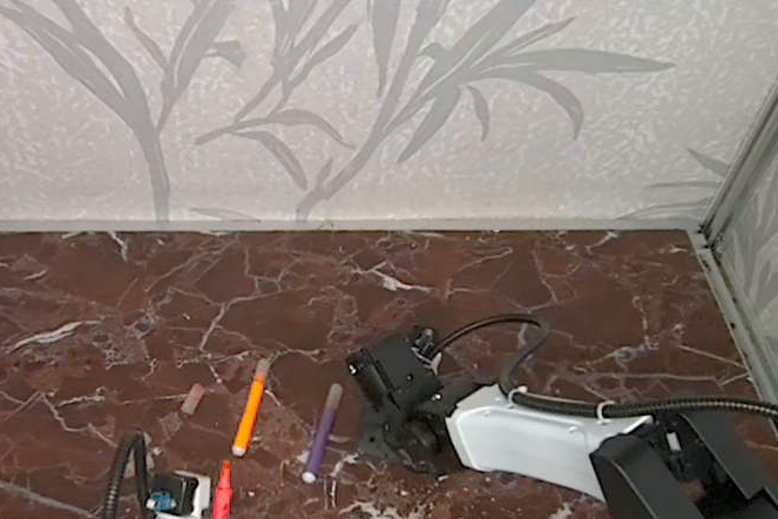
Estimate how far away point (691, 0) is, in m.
1.021
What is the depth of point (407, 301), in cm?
115.7
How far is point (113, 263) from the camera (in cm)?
120.7
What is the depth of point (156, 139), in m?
1.173
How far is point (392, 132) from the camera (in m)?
1.161
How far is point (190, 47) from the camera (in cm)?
105.9
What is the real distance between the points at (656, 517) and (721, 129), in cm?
82.2
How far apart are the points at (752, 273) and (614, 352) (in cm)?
28.6
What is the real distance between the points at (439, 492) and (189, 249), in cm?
48.8
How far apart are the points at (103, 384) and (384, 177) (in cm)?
48.6
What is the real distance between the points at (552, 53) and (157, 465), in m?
0.694
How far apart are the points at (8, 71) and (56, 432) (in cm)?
45.6
